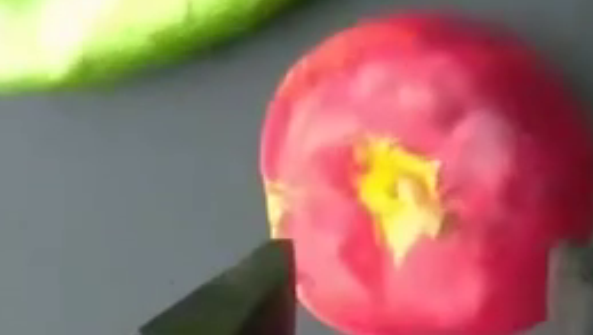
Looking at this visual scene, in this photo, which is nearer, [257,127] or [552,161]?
[552,161]

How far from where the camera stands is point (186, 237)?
26.3cm

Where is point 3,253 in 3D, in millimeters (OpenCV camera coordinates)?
(-112, 33, 296)

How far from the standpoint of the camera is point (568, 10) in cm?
20.1

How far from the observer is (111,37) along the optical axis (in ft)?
0.702

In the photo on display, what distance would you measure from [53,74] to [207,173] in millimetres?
59

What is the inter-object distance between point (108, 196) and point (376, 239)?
0.495ft

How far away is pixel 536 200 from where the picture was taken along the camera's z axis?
0.140 m

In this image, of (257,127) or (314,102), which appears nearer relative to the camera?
(314,102)

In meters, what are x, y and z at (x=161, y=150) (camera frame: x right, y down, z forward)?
(-0.046, -0.006, 0.260)

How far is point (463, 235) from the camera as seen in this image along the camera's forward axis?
140 millimetres

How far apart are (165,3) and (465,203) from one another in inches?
4.16

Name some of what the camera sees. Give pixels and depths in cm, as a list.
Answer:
- red apple (424,182): 14.2 cm

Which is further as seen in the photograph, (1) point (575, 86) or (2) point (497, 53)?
(1) point (575, 86)

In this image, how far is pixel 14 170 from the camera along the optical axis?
11.28 inches

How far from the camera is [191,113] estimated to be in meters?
0.253

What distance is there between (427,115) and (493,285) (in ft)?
0.116

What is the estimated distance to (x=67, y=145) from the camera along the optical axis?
0.903ft
